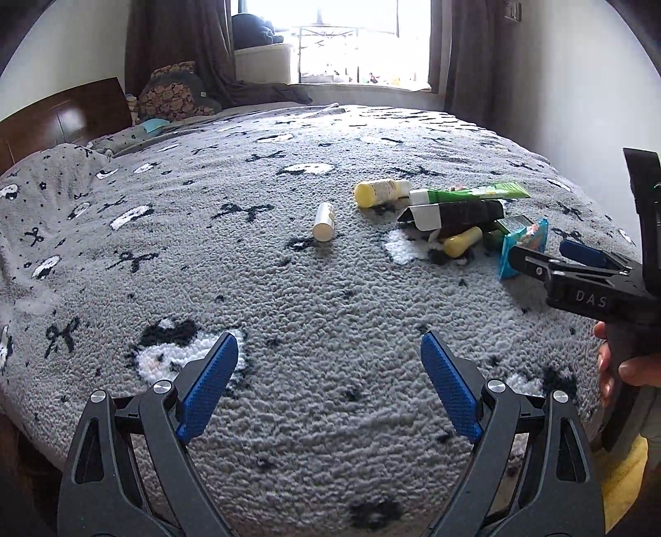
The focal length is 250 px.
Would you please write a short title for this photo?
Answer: Small items on a grey bedspread
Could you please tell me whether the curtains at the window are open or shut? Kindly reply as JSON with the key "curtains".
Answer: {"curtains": "open"}
In this picture, how far from the camera is the point at column 324, row 220? Reply in plain English.
Answer: The camera sees the point at column 324, row 220 at a depth of 9.2 inches.
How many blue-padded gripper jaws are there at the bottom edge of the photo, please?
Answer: Two
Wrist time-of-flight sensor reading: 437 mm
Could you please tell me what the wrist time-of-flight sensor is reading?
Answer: 437 mm
Quick one: depth of the point at column 524, row 241? Reply in plain English.
Answer: The point at column 524, row 241 is at a depth of 7.4 inches.
